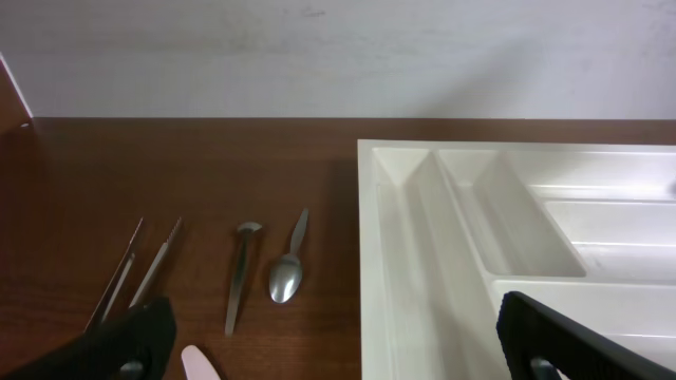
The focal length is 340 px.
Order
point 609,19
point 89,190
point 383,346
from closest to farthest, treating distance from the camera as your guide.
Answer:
point 383,346
point 89,190
point 609,19

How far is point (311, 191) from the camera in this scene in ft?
1.406

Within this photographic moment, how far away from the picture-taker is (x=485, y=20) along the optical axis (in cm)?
53.2

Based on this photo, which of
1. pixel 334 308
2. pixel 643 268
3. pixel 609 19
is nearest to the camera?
pixel 334 308

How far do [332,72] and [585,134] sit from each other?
1.427 feet

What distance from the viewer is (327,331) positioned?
27.1 centimetres

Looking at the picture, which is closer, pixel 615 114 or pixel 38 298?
pixel 38 298

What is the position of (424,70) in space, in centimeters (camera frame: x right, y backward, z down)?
(14.2, -57.5, -20.3)

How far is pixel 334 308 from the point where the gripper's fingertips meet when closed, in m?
0.204

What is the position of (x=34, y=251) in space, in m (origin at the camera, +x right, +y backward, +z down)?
(-0.307, -0.341, 0.061)

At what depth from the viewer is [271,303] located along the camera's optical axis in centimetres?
29.2

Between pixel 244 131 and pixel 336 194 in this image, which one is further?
pixel 244 131

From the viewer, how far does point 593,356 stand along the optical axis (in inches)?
2.44

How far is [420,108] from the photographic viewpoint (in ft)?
2.005

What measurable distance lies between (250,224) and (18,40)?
539mm

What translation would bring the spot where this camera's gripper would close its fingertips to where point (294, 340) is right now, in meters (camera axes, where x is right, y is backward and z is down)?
(-0.034, -0.170, 0.082)

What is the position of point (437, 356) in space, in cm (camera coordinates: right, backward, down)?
(7.4, -25.8, 12.5)

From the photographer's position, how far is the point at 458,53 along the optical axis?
55.9 cm

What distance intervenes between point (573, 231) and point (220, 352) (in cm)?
35.4

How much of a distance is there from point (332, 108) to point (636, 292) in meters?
0.484

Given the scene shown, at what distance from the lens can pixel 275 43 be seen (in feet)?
1.816

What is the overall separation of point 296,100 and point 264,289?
38.8cm

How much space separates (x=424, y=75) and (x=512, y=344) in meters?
0.553

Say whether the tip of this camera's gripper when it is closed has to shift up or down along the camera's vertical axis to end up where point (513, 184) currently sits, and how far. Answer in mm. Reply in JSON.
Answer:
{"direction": "up", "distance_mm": 41}

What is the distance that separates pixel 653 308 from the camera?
0.253m

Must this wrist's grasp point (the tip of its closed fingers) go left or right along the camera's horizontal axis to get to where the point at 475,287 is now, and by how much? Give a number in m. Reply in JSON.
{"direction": "right", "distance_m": 0.107}

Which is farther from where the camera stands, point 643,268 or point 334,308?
point 643,268
